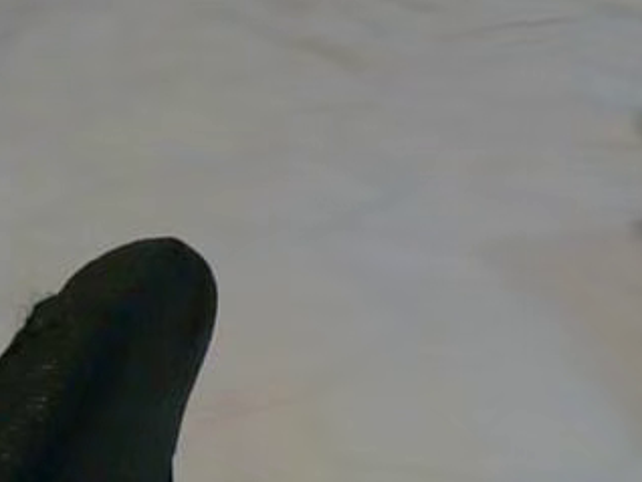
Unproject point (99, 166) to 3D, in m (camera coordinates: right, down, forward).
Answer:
(-0.145, -0.049, 0.561)

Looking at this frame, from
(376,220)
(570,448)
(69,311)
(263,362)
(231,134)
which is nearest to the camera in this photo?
(69,311)

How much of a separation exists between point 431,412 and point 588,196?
0.184 meters

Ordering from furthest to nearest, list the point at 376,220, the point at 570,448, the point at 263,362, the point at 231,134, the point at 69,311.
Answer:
the point at 231,134, the point at 376,220, the point at 263,362, the point at 570,448, the point at 69,311

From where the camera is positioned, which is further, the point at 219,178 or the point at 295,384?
the point at 219,178

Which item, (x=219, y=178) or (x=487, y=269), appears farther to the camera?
(x=219, y=178)

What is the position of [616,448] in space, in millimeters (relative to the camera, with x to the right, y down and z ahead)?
(121, 86, 329)

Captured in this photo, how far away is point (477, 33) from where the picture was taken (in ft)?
2.201

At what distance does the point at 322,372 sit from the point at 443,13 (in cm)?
43.4

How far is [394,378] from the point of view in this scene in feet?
1.236

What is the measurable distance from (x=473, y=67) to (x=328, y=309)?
0.936ft

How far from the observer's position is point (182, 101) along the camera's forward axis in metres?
0.625

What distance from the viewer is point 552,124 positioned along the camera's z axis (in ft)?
1.775

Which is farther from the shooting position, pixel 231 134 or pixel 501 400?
pixel 231 134

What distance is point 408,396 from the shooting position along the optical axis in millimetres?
368

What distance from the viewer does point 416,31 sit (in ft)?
2.257

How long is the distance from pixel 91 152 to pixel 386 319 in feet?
0.889

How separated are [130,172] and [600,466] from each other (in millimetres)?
354

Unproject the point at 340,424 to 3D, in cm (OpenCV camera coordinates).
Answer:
(0.9, 8.0, 36.1)

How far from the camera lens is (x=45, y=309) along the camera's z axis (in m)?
0.084

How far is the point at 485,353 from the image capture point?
1.251 ft

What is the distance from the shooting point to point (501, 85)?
59.3cm

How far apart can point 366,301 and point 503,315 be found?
70mm
